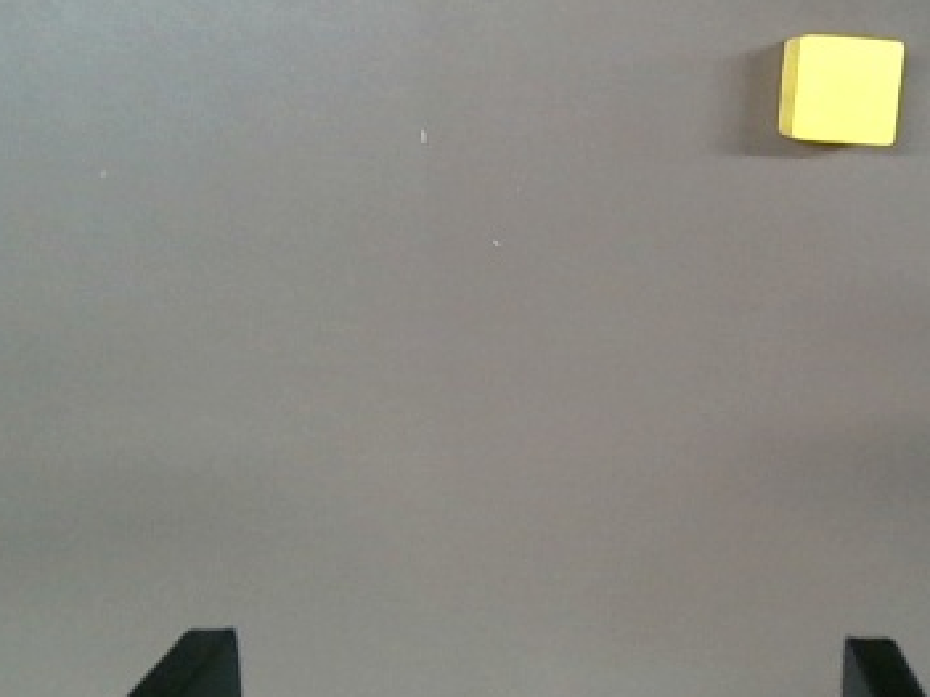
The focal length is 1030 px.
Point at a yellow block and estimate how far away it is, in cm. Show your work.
Location: (838, 80)
Endpoints: (781, 86), (898, 93)
Apparent size = sqrt((898 - 781)**2 + (93 - 86)**2) = 117 px
Actual size ~ 5.5 cm
Depth = focal length * actual size / apparent size = 1030 * 5.5 / 117 = 48.4 cm
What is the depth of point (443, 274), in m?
0.557
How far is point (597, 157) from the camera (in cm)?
54.4
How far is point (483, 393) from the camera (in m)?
0.570
